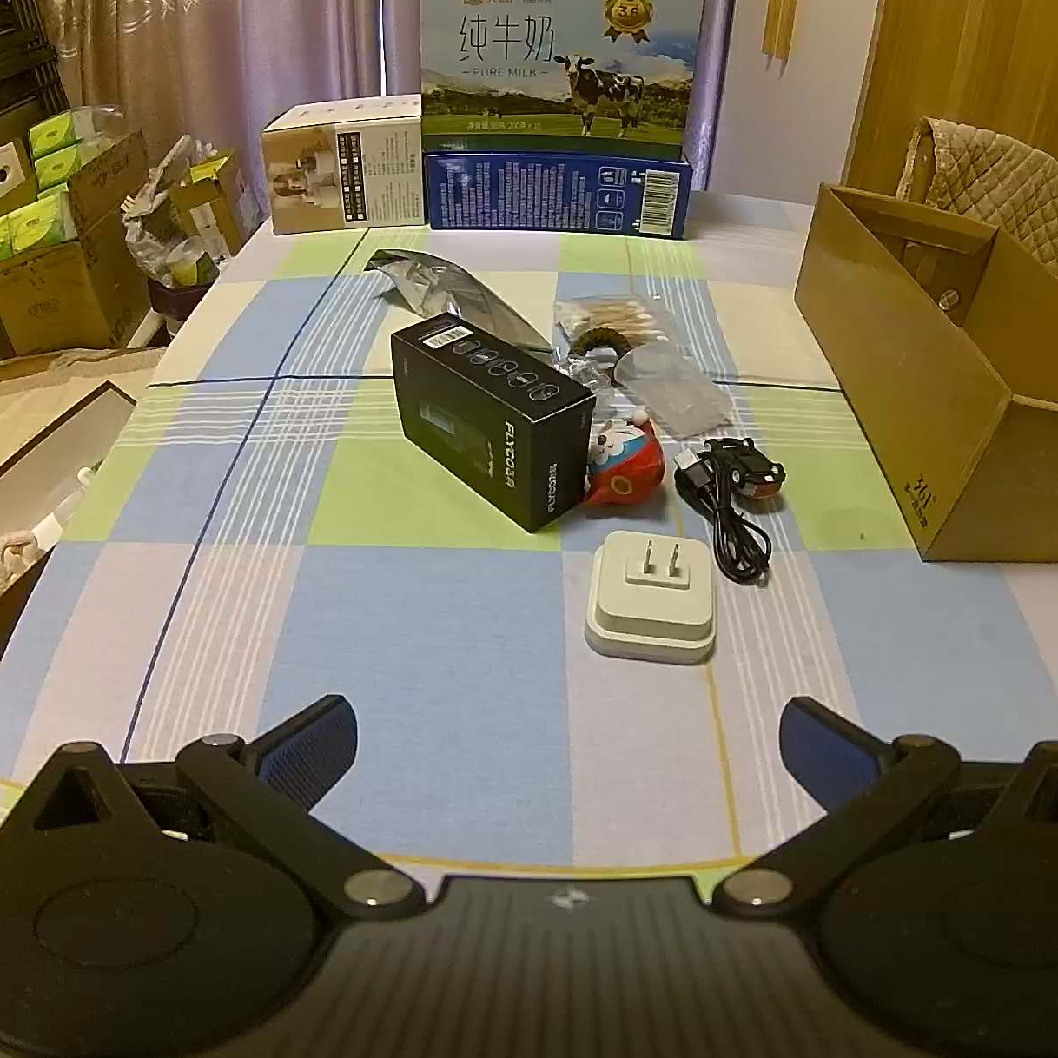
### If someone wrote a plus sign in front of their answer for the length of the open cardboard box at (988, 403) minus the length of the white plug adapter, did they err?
No

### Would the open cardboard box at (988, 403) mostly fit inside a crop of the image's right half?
Yes

